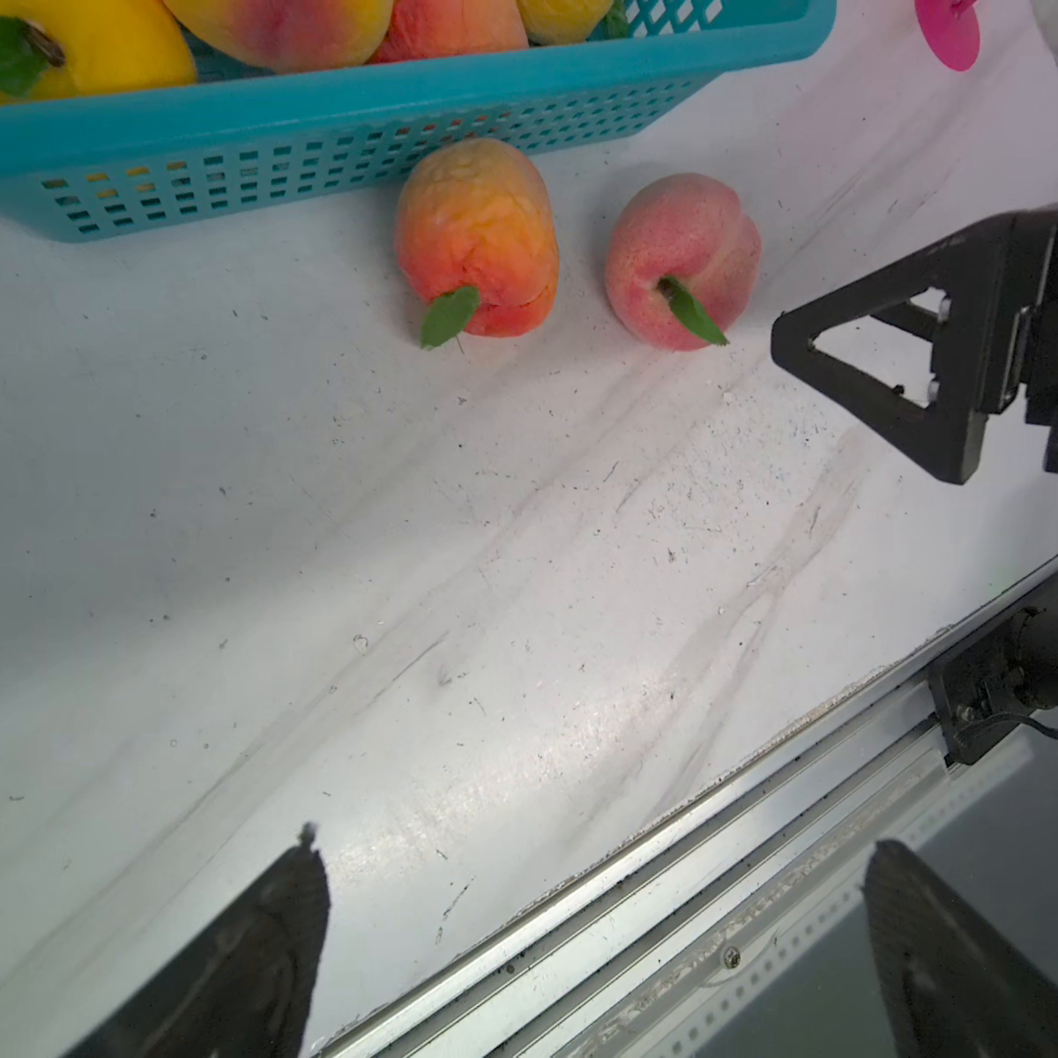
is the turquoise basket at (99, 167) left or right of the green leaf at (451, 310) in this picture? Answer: left
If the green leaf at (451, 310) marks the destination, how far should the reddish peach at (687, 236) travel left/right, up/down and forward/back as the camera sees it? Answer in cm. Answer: 9.8 left, 3.4 down, 1.2 back
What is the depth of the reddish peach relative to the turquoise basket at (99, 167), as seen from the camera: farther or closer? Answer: farther
